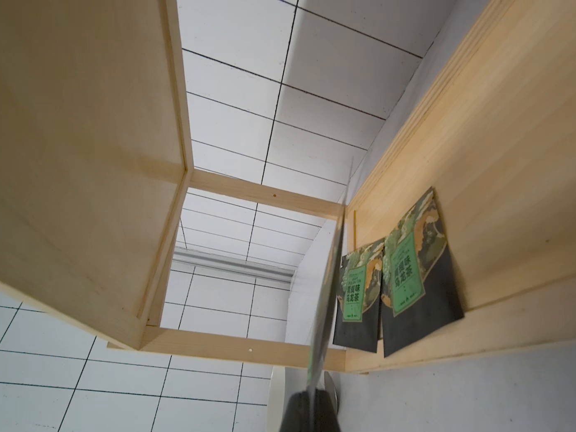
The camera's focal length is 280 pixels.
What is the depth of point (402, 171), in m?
0.240
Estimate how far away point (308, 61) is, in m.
0.321
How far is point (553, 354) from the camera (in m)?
0.122
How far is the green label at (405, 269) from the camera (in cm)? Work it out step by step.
Physical span ≈ 4.7 cm
Opposite edges: (402, 241), (409, 306)
Apparent span = √((409 - 402)² + (306 - 241)²) = 65 px
Distance from the camera = focal length × physical span / apparent span = 280 × 4.7 / 65 = 20.2 cm
